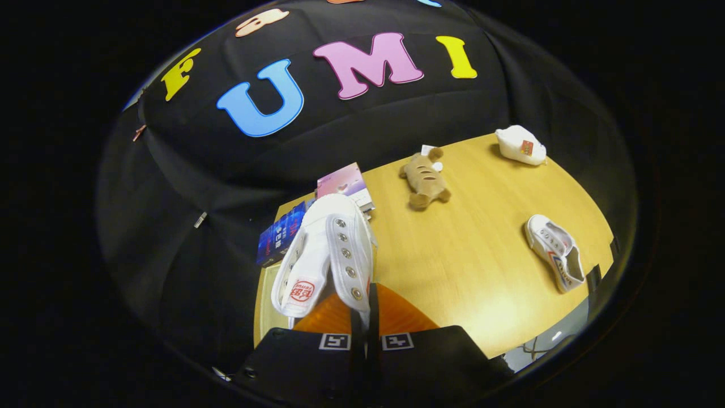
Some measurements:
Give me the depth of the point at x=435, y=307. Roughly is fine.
31 cm
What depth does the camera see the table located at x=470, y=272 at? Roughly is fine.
34 cm
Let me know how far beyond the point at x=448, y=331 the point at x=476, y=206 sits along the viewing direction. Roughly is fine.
39 cm
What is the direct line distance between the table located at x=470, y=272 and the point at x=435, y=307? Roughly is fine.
11 cm
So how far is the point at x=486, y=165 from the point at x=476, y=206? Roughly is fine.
23 cm
